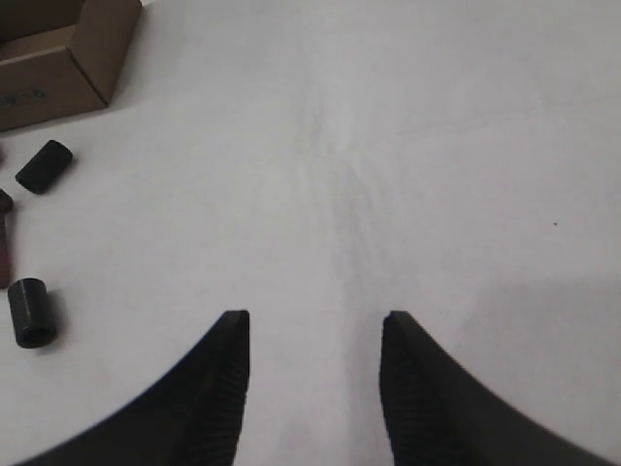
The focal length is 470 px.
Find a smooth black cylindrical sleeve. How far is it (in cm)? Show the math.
Location: (31, 310)
Opposite edges: (26, 278), (38, 346)
Size in pixels = √((38 − 26)² + (346 − 278)²) = 69 px
Physical size ≈ 3.6 cm
Depth = focal length × physical size ÷ size in pixels = 470 × 3.6 ÷ 69 = 24.5 cm
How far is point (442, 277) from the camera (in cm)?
21.6
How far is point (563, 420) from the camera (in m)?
0.170
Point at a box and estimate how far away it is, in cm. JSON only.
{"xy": [63, 48], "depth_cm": 31.7}
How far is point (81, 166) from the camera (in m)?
0.331
